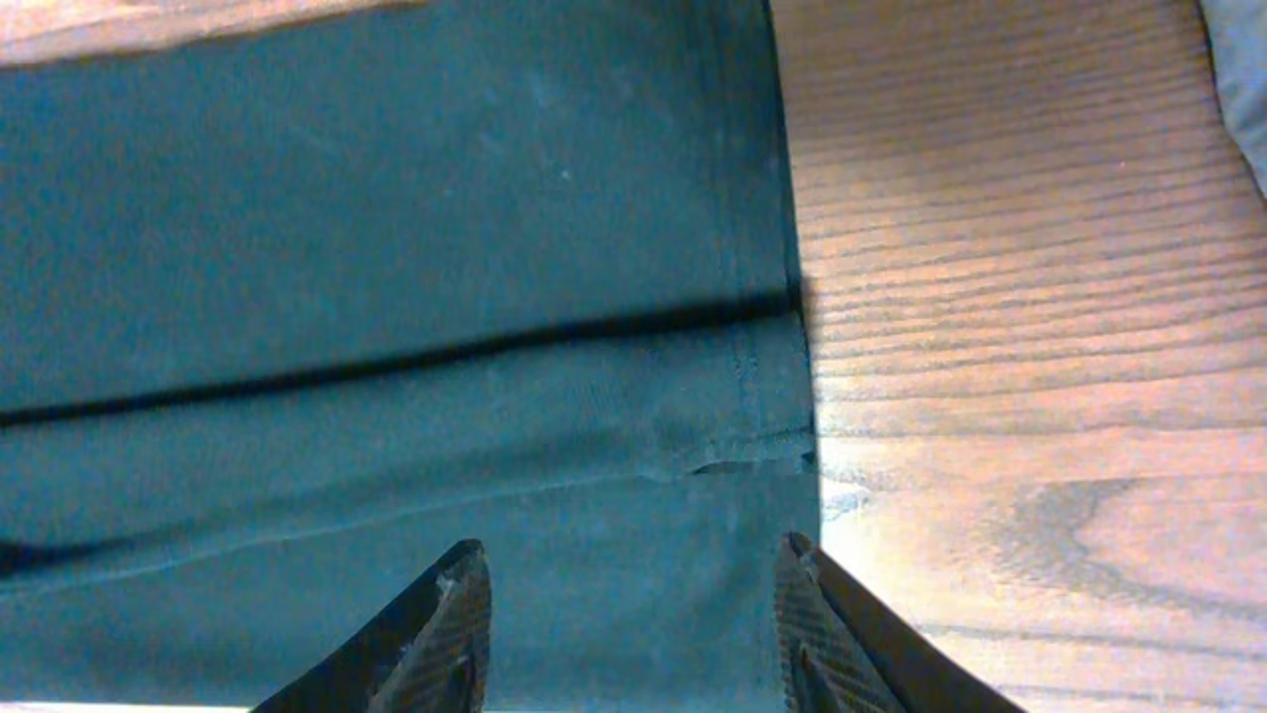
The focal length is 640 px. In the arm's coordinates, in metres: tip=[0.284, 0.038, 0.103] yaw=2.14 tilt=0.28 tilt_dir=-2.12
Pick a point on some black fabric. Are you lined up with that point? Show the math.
Black fabric: at (402, 304)
Going straight down, the gripper lands at: (673, 404)
Offset right in the picture: about -0.090 m
Offset up in the picture: about 0.029 m
Picture right, in the arm's axes = (cos(yaw), sin(yaw)) = (cos(2.14), sin(2.14)) = (-0.539, 0.842)
Picture up, in the arm's axes = (-sin(yaw), cos(yaw)) = (-0.842, -0.539)
Move = offset right * picture right + offset up * picture up = -0.090 * (-0.539, 0.842) + 0.029 * (-0.842, -0.539) = (0.024, -0.091) m
Goal = tip + move = (0.284, 0.038) + (0.024, -0.091) = (0.308, -0.053) m
Length of the move = sqrt(0.024^2 + (-0.091)^2) = 0.094 m
Lined up (within 0.02 m)? 0.094 >= 0.02, so no
